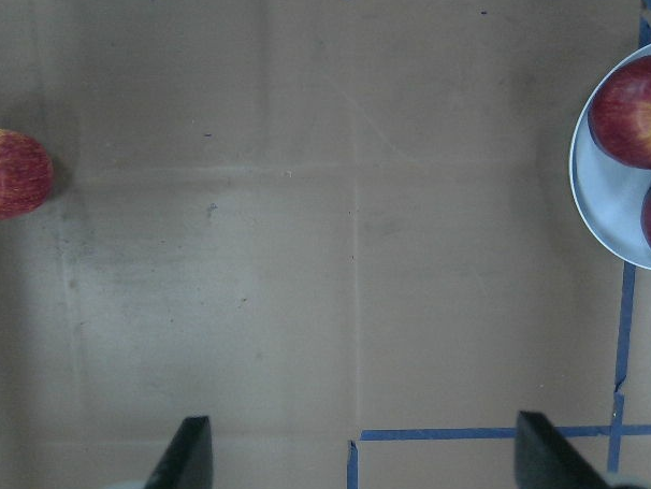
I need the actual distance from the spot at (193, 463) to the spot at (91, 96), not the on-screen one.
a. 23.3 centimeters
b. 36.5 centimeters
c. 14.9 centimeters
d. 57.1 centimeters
b. 36.5 centimeters
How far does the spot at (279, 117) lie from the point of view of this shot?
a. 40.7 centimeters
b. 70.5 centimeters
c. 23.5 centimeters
a. 40.7 centimeters
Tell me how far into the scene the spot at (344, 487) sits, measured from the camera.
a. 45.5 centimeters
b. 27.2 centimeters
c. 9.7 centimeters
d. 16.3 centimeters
a. 45.5 centimeters
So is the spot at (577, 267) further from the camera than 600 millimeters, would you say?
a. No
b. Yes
a. No
